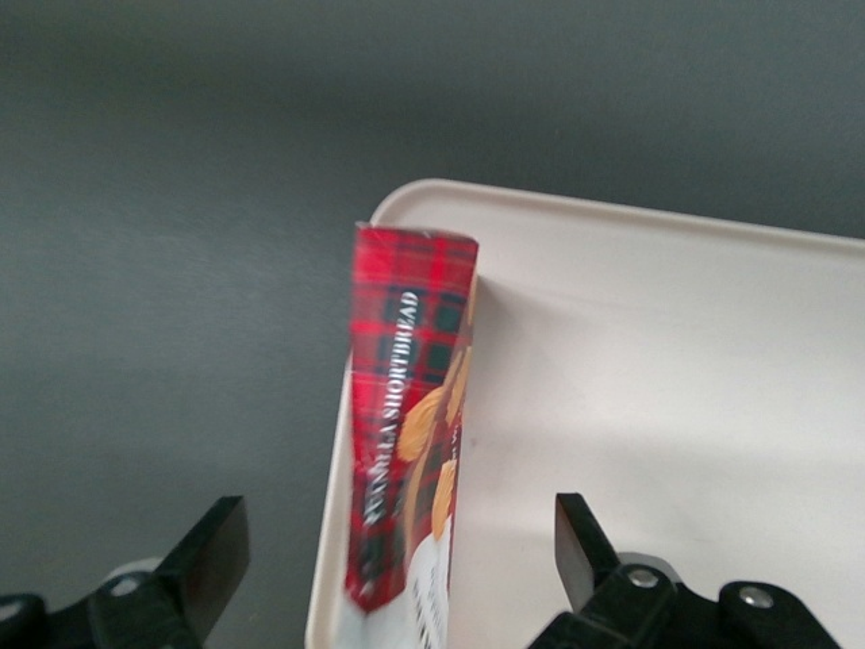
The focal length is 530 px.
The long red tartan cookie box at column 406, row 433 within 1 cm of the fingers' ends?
No.
